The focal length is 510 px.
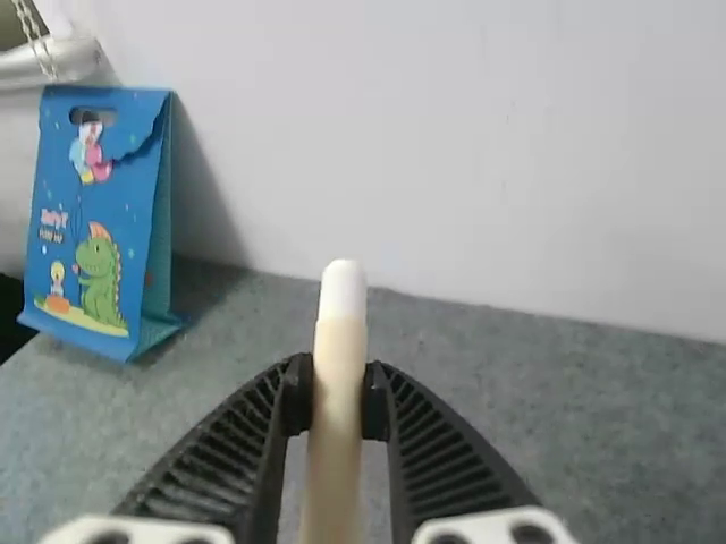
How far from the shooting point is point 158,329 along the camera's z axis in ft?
1.713

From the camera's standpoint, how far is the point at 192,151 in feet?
1.735

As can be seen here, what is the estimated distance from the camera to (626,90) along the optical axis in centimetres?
32.1

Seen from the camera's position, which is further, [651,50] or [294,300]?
[294,300]

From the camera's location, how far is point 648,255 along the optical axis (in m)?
0.381

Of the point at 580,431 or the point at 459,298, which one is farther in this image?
the point at 459,298

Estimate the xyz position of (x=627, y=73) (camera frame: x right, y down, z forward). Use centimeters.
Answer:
(15.6, -12.3, 31.5)

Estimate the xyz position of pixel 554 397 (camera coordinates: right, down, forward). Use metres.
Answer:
(0.134, 0.092, 0.380)

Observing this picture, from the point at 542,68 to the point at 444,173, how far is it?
0.110 meters

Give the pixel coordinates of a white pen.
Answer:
(337, 339)

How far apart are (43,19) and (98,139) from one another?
0.122 meters

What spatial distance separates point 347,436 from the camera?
0.123 m

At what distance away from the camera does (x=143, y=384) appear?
0.486 metres

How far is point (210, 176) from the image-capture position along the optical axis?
541 mm

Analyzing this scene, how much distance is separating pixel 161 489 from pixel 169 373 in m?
0.447

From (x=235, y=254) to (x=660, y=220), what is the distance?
0.442m

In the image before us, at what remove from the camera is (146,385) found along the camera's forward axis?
48.4 cm

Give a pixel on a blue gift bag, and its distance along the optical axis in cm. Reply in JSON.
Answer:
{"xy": [98, 226], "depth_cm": 52.4}

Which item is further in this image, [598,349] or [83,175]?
[83,175]
